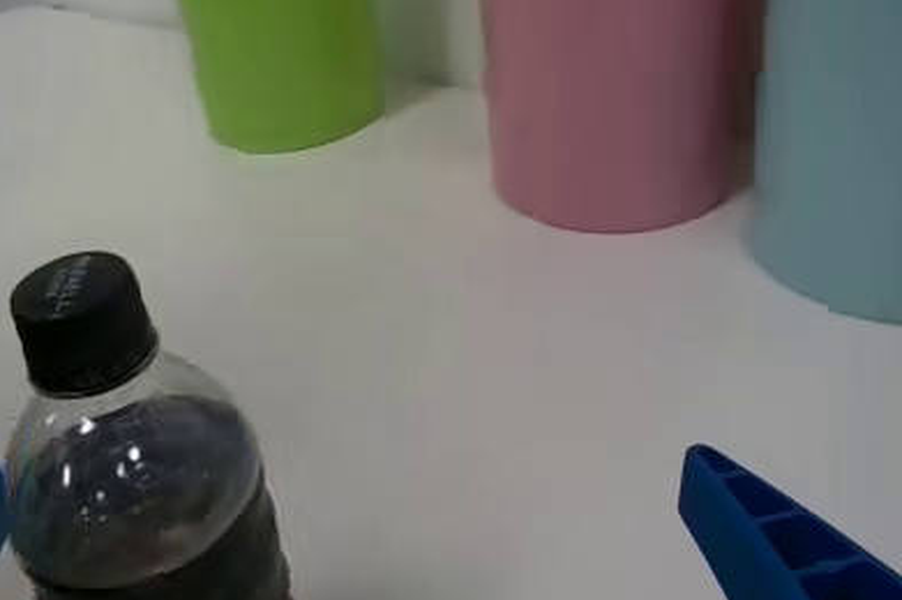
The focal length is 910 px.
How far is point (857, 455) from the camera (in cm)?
37.4
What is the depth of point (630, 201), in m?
0.533
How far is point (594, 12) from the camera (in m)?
0.480
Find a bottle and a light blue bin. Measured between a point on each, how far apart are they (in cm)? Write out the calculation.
Bottle: pixel (146, 525), depth ≈ 21.6 cm
Light blue bin: pixel (831, 98), depth ≈ 41.3 cm
Gap across the image ≈ 30.1 cm
Depth gap = 41.3 − 21.6 = 19.7 cm
Distance = √(gap across the image² + depth gap²) = √(30.1² + 19.7²) = 36.0 cm
